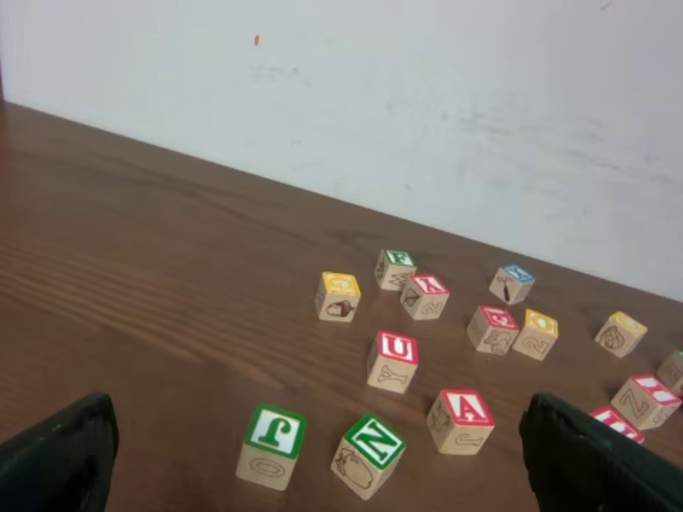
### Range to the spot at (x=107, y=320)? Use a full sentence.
The depth at the spot at (x=107, y=320) is 13.0 inches.

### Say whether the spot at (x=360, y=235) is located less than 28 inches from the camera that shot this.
yep

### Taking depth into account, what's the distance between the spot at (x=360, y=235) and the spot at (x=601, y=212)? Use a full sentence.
The spot at (x=360, y=235) and the spot at (x=601, y=212) sit about 12.1 inches from each other.

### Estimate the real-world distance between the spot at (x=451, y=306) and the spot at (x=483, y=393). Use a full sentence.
Measured in 3D, the distance from the spot at (x=451, y=306) to the spot at (x=483, y=393) is 4.5 inches.

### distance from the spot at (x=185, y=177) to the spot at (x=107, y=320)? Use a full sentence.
The distance of the spot at (x=185, y=177) from the spot at (x=107, y=320) is about 11.0 inches.

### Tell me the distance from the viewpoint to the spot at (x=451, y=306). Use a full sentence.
Seen from the camera, the spot at (x=451, y=306) lies at a depth of 18.5 inches.

